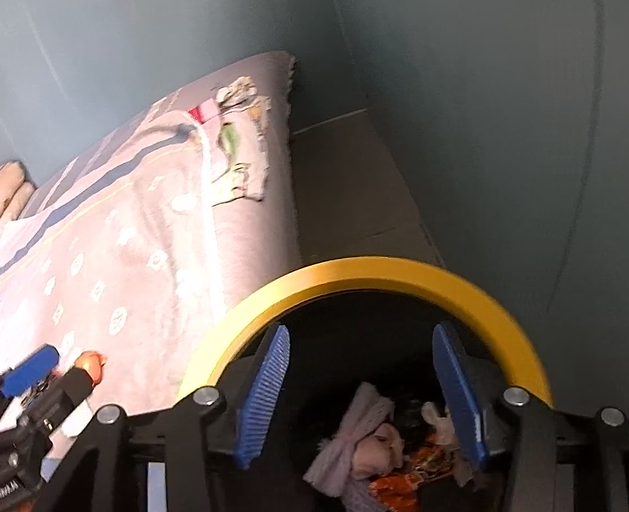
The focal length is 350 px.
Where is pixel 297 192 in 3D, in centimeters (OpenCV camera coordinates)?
(-7.0, -25.3, 137.3)

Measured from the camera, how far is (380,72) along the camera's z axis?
0.892m

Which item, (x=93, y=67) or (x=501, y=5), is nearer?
(x=501, y=5)

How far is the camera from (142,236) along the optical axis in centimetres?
56.7

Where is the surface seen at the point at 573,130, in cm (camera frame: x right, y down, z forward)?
(18.6, -9.1, 18.6)

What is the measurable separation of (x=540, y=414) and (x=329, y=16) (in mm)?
1647

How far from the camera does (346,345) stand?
1.098 feet

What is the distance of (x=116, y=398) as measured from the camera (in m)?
0.371

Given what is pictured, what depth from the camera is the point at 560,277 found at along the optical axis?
0.909 ft

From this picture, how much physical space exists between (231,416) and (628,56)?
23.7cm

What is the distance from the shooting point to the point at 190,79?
143.2 cm

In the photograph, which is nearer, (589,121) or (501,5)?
(589,121)

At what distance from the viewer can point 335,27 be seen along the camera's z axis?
51.93 inches

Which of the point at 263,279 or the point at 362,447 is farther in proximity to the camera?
the point at 263,279

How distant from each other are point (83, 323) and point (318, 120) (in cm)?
147.5

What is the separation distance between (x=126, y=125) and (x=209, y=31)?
0.605 m

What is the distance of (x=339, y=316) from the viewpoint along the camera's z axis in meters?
0.309
